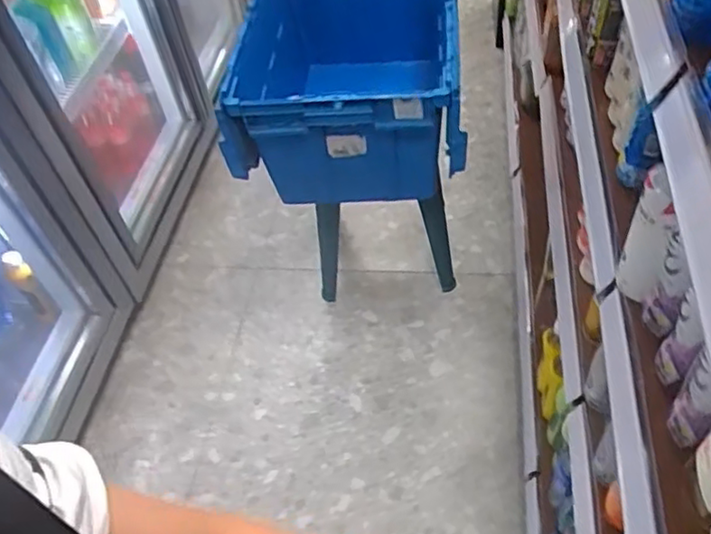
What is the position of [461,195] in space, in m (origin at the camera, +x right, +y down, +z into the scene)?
(0.325, -0.217, 1.942)

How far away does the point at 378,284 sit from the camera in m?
1.753

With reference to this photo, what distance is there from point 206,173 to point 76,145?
0.604 metres

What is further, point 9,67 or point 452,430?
point 452,430

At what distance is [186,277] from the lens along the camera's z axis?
184.9cm

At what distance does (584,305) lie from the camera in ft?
3.534

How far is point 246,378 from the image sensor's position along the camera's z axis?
63.74 inches

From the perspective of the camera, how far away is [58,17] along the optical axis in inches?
63.95

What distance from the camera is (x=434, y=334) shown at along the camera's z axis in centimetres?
163.3

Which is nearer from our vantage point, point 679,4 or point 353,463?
point 679,4

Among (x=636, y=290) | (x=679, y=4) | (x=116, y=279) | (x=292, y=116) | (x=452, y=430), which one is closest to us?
(x=679, y=4)

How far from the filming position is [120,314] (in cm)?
163.3

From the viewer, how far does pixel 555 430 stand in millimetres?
1211

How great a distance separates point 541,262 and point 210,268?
931mm

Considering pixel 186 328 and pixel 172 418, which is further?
pixel 186 328

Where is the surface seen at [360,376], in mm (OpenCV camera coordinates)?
(13, 269, 1582)

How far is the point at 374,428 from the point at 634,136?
3.031 feet

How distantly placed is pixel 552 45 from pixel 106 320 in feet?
4.098

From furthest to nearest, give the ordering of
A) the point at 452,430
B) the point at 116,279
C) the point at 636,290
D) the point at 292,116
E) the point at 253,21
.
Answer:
the point at 116,279
the point at 452,430
the point at 253,21
the point at 292,116
the point at 636,290

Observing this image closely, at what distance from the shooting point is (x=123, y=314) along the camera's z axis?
64.55 inches

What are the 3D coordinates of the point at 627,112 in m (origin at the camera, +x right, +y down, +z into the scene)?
(0.388, -0.221, 0.887)

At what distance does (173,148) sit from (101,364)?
0.782m

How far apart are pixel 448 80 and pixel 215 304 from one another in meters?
1.001
